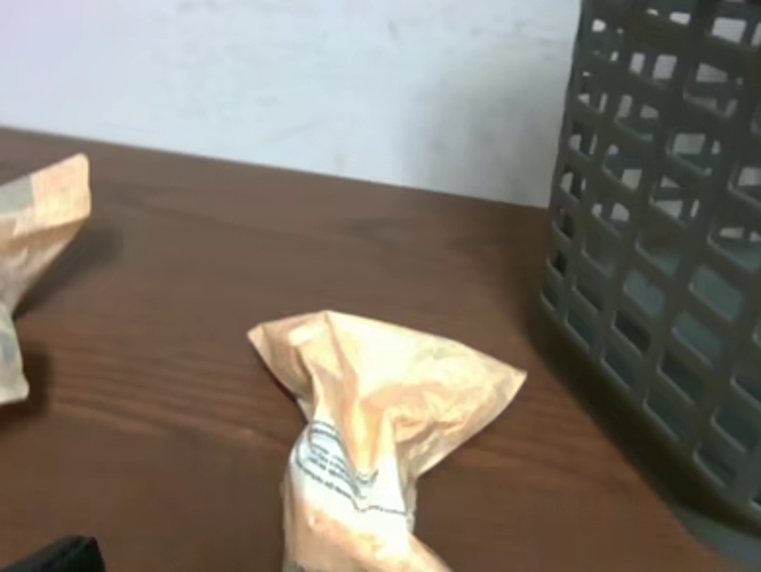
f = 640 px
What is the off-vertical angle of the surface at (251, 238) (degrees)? Approximately 90 degrees.
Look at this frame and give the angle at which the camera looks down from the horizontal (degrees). Approximately 31 degrees.
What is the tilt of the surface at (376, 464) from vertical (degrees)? Approximately 83 degrees.
